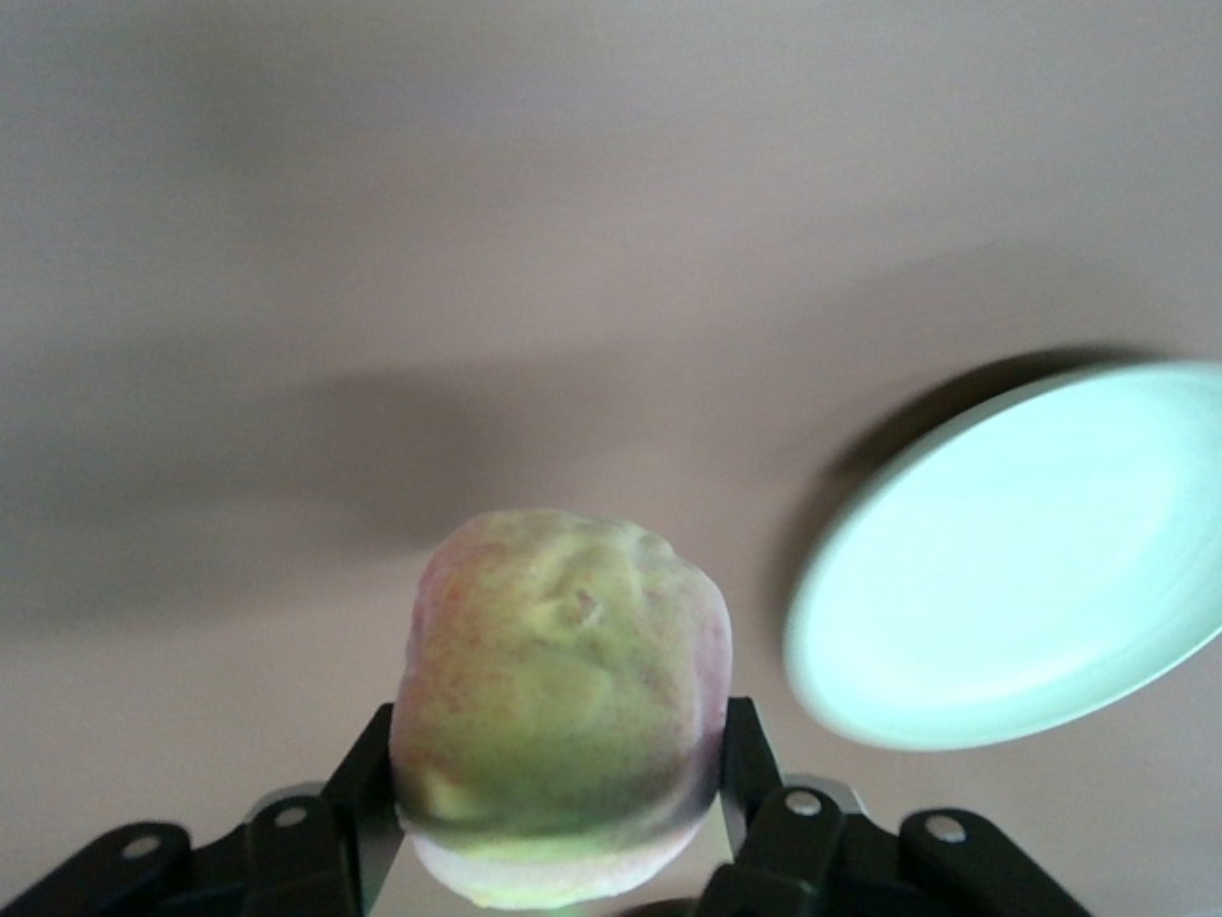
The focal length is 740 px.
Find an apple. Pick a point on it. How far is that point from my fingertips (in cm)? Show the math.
Where the fingertips would meet: at (567, 730), depth: about 16.4 cm
Apple: at (558, 725), depth: about 12.1 cm
Forward = object depth - fingertip depth = 12.1 - 16.4 = -4.3 cm
Right of the fingertips: about 0.1 cm
Down from the fingertips: about -1.6 cm
Straight-line distance = sqrt(forward^2 + right^2 + down^2) = sqrt((-4.3)^2 + 0.1^2 + (-1.6)^2) = 4.6 cm
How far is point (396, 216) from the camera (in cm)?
21.5
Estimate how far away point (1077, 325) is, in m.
0.27
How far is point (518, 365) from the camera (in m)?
0.25
